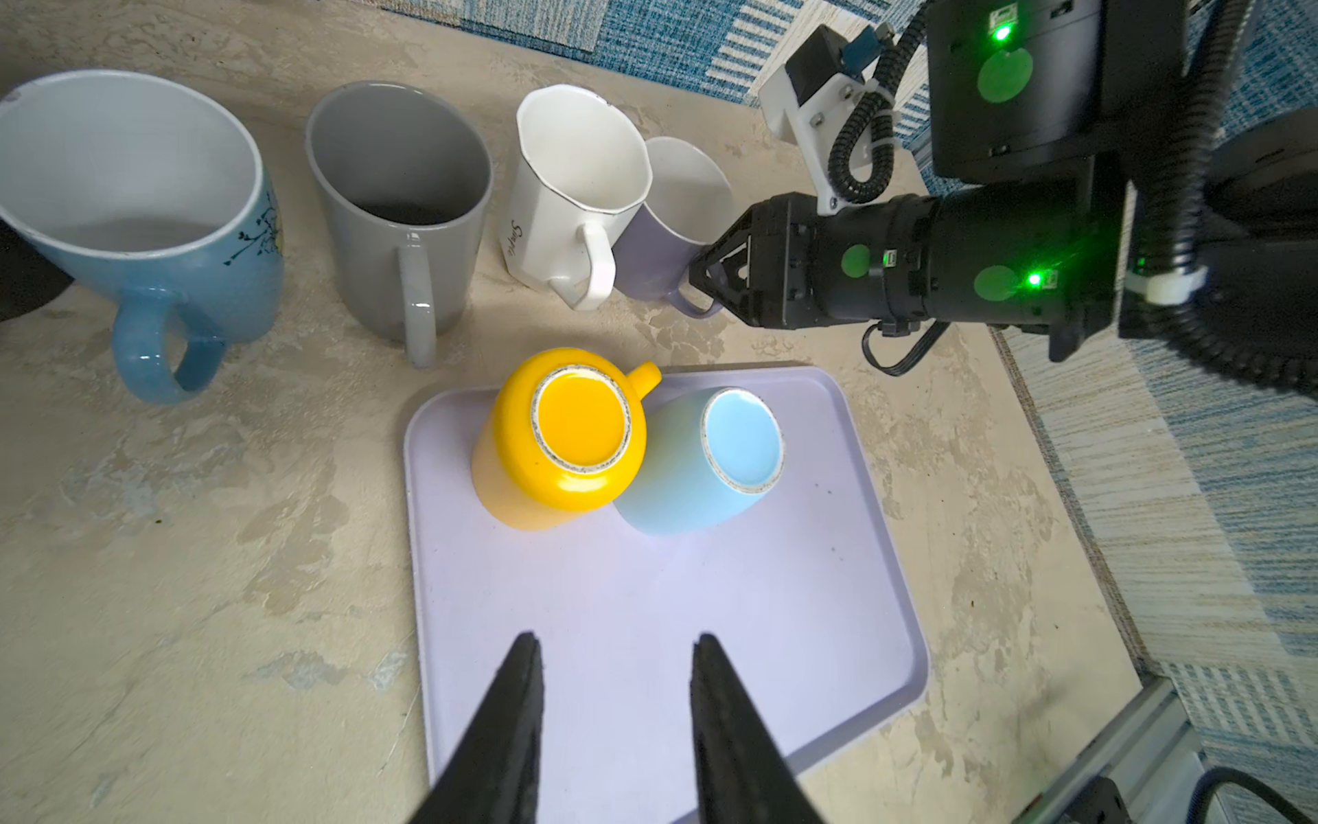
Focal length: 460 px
Operator: Which is more close to camera, the yellow mug seen at x=560, y=448 or the white mug seen at x=583, y=178? Reply in plain English.
Robot: Of the two, the yellow mug seen at x=560, y=448 and the white mug seen at x=583, y=178, the one nearest the camera is the yellow mug.
Operator: Across, is the white mug seen at x=583, y=178 bigger than 28 millimeters? Yes or no?
Robot: yes
Operator: Please report the distance between the lens and the lilac mug seen at x=688, y=176. Roughly is fine. Reply in plain English.
Robot: In this image, the depth of the lilac mug seen at x=688, y=176 is roughly 365 millimeters.
